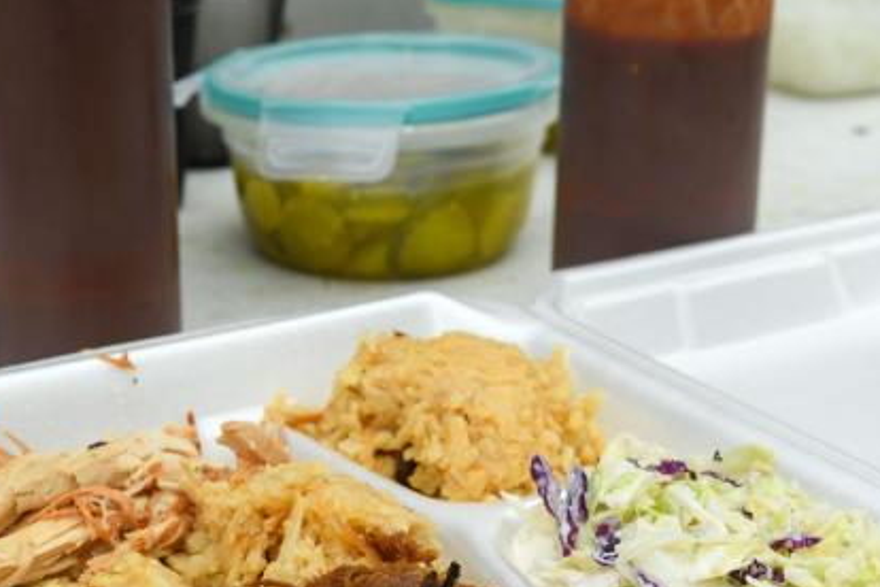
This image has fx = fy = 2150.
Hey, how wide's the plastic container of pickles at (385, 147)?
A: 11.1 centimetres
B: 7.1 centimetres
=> A
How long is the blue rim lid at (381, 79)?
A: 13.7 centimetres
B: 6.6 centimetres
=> A
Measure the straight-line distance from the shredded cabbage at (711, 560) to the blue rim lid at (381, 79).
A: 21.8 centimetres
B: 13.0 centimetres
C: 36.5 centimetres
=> C
